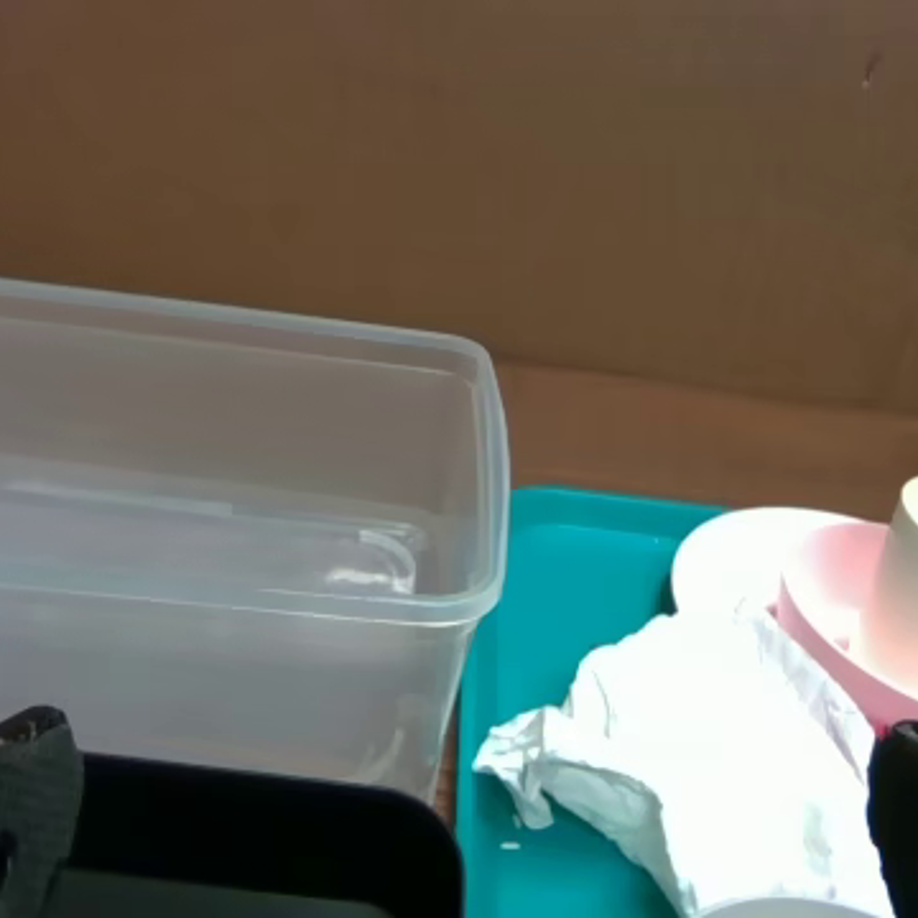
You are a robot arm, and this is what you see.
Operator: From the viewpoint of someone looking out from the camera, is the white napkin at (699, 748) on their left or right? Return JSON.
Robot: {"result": "right"}
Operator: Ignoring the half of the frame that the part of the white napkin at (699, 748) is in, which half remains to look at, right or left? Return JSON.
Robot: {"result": "left"}
